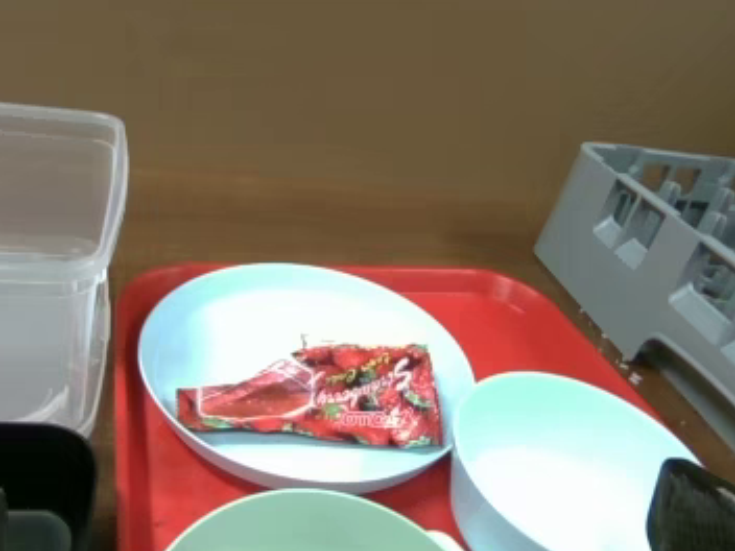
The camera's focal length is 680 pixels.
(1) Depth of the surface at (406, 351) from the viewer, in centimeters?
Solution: Its depth is about 36.8 cm.
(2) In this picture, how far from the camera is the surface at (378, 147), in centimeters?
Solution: Roughly 62.2 cm from the viewpoint.
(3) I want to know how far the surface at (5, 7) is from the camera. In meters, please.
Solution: The depth is 0.481 m.
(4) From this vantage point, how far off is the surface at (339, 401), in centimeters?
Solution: Around 34.8 cm.
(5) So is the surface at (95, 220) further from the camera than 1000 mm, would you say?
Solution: No
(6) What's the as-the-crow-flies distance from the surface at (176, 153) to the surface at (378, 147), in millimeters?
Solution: I get 182 mm.
